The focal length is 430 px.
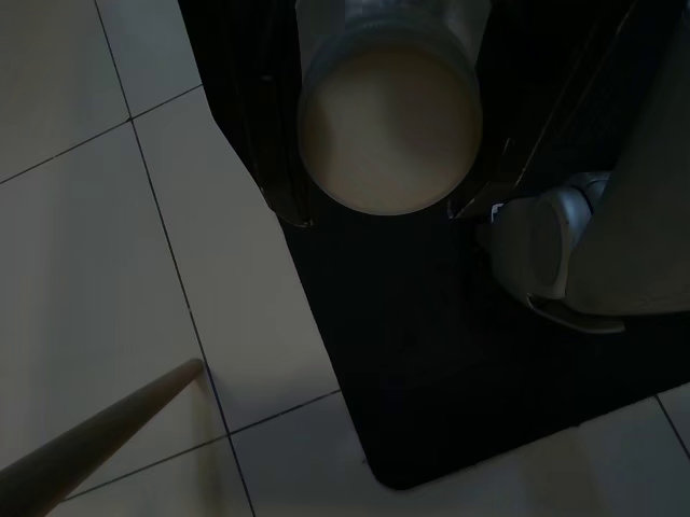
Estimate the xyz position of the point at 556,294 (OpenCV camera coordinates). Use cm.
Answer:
(12.9, 1.8, 25.9)

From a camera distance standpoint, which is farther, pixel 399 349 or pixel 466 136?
pixel 399 349

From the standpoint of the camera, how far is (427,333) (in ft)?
1.609

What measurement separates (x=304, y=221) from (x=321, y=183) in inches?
0.66

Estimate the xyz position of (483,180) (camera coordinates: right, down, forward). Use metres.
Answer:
(0.028, -0.017, 0.085)

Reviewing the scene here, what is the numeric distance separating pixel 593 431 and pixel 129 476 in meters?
0.534

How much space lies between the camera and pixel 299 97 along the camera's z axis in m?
0.075

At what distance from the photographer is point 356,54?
6.9cm

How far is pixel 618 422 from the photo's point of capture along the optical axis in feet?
1.480

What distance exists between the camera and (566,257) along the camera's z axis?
0.246 m

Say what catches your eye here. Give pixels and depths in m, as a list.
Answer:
- pale cylindrical container [387, 125]: 0.076 m

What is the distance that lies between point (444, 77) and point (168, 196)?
571mm

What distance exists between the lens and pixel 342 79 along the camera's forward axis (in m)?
0.072

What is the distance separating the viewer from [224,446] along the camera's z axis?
502 millimetres

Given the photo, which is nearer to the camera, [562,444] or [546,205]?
[546,205]

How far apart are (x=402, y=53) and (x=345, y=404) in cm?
46.9

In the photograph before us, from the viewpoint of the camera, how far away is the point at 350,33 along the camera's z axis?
0.070 m

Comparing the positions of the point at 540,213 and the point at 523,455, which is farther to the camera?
the point at 523,455
